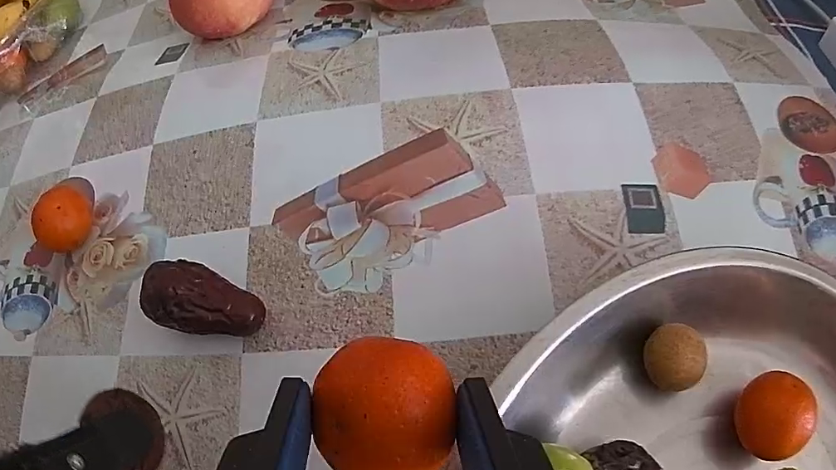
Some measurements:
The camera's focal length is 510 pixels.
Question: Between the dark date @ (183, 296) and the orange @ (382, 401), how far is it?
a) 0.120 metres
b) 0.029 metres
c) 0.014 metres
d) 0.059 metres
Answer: a)

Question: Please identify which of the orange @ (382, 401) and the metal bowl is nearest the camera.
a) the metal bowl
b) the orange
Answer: b)

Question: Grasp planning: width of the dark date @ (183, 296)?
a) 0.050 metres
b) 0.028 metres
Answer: b)

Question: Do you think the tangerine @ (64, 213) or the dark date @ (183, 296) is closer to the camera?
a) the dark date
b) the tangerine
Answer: a)

